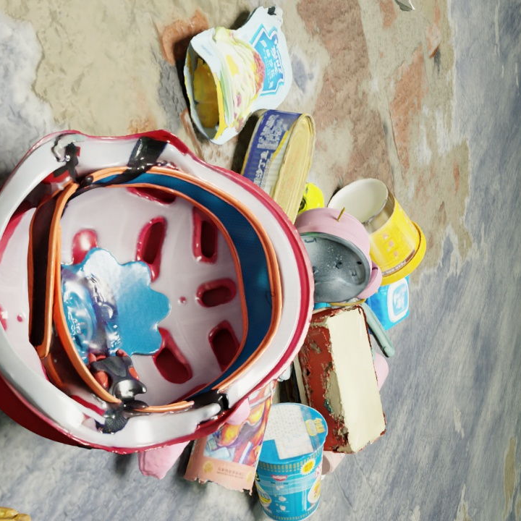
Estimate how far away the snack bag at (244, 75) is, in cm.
70.1
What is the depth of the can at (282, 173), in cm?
72.5
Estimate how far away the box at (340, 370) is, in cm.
80.2
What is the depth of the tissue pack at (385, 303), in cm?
106.6
